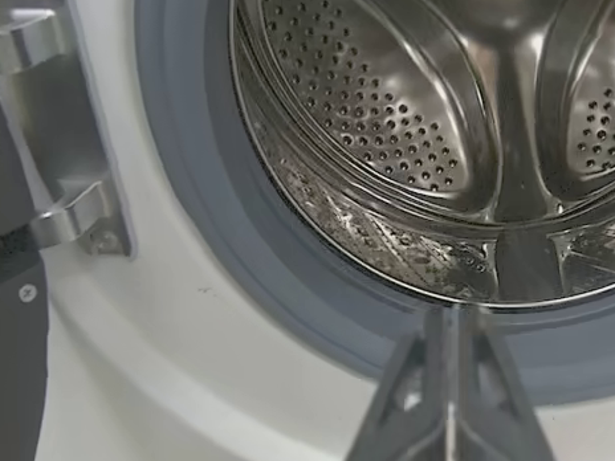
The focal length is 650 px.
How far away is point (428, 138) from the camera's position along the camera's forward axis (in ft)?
2.302

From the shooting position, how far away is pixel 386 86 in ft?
2.258

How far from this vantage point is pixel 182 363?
1.290ft

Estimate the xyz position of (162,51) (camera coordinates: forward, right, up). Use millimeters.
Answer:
(304, -59, 75)

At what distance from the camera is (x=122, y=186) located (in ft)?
1.123

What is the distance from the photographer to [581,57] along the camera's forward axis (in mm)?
616

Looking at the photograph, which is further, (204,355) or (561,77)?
(561,77)

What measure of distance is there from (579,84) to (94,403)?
515 mm

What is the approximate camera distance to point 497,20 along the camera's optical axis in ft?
2.032

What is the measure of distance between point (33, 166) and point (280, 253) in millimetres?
118

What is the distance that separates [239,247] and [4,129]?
0.361ft

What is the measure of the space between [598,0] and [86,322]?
0.515 m

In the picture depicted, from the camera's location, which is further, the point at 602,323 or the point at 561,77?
the point at 561,77

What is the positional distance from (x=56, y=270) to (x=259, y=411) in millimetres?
133

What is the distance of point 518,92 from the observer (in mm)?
645

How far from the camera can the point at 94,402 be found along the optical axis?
39.4cm

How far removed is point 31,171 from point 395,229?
0.450 metres

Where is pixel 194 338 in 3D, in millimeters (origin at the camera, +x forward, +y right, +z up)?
(383, -61, -61)

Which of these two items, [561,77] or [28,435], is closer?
[28,435]

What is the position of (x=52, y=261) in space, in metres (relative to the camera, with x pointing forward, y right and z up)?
(0.359, -0.123, -0.017)

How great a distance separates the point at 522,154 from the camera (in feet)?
2.222
